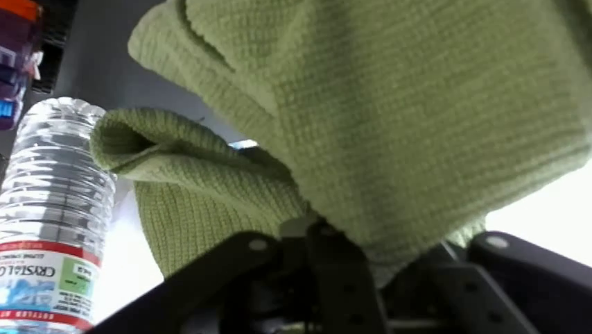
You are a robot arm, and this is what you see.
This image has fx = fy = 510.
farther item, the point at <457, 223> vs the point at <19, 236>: point at <19, 236>
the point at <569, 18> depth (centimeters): 10.2
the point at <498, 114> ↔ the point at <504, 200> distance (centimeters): 1.8
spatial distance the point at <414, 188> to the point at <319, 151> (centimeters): 2.3
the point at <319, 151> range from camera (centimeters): 12.1
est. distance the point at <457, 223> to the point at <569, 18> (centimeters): 4.6
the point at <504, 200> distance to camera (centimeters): 11.0
